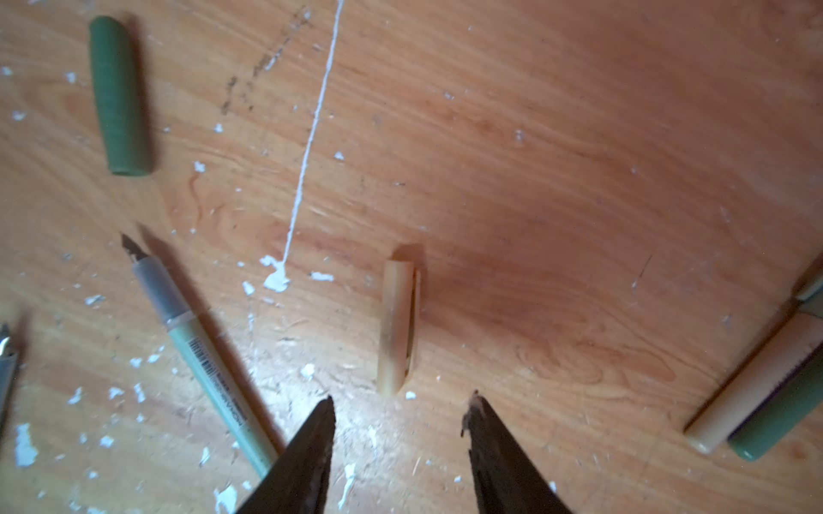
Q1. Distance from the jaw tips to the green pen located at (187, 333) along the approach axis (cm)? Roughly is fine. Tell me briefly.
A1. 4 centimeters from the fingertips.

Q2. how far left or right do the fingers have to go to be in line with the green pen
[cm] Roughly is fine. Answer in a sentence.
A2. My estimate is 10 centimeters left.

